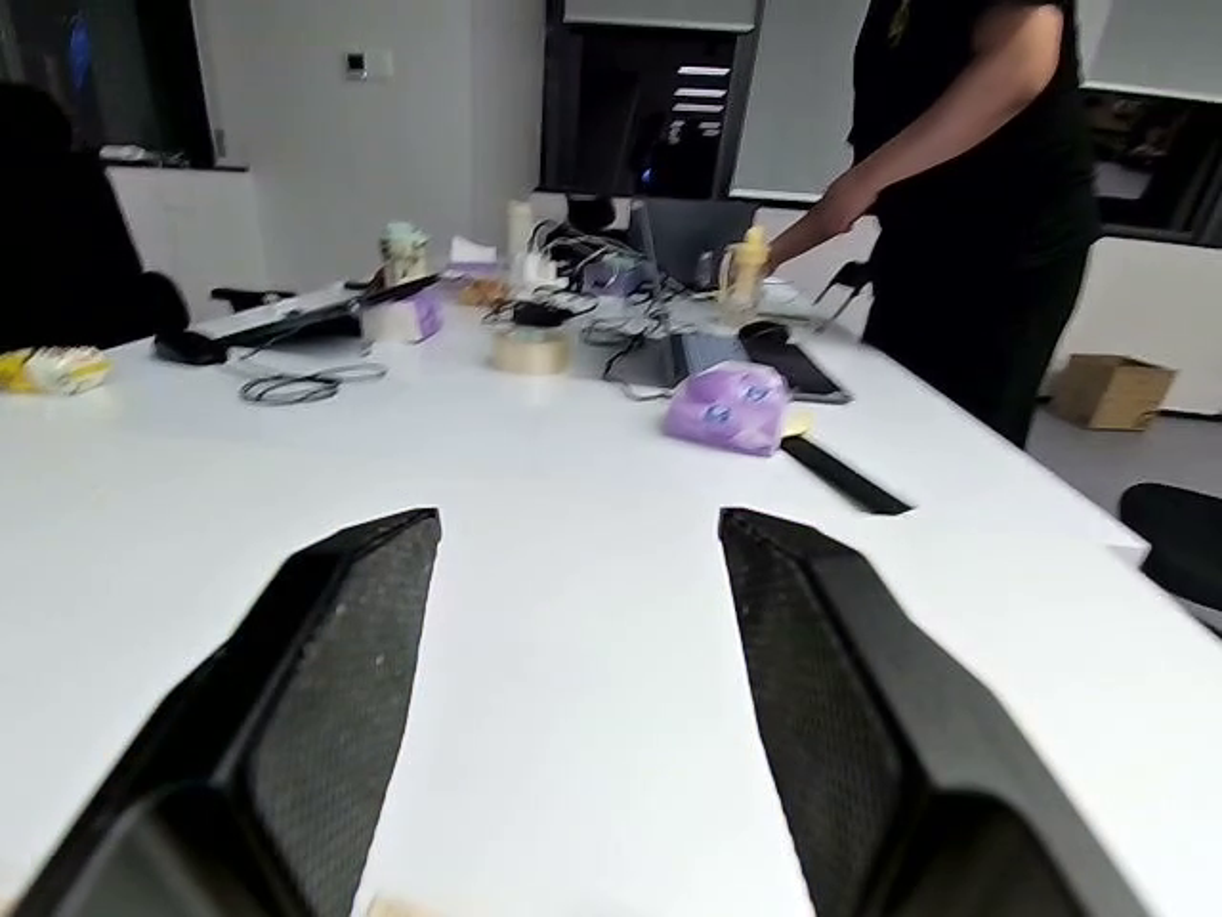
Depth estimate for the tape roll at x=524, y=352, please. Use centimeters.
Somewhere near 78.3cm.
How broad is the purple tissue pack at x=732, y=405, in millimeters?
I'd estimate 112mm.
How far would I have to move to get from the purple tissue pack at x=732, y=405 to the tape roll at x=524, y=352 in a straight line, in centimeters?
Just about 32.6cm.
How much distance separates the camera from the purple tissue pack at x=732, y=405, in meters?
Maybe 0.579m.
